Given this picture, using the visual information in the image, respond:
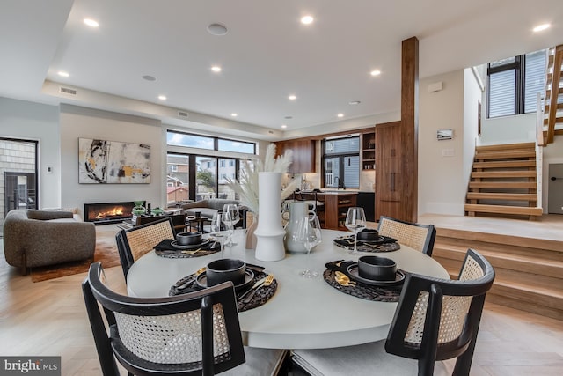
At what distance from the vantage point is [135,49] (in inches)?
132

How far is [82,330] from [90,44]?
3.28 metres

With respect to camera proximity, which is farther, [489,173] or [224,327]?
[489,173]

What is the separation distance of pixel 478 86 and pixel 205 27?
5527mm

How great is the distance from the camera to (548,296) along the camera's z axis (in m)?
2.23

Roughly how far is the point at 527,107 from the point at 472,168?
239 cm

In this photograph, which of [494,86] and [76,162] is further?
[494,86]

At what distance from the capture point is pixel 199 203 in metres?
6.50

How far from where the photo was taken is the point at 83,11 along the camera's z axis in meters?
2.60

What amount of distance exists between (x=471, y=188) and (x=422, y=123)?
1462 mm

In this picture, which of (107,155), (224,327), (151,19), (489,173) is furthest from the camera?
(107,155)

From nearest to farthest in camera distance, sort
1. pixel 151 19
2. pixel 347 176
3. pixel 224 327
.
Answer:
pixel 224 327, pixel 151 19, pixel 347 176

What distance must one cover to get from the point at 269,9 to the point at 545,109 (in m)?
5.21

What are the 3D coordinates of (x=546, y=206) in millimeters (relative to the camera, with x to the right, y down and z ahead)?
(4878, 340, 4691)

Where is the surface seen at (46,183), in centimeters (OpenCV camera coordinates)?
(-487, -9, 528)

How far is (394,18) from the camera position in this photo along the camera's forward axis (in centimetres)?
270

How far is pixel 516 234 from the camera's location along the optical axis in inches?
110

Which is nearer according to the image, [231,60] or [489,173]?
[231,60]

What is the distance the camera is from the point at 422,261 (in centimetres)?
127

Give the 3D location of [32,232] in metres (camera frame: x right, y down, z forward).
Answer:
(-2.99, 0.53, 3.05)

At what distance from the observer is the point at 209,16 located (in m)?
2.67

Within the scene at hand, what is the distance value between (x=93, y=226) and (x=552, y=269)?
5.28 metres

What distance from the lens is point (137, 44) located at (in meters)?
3.22
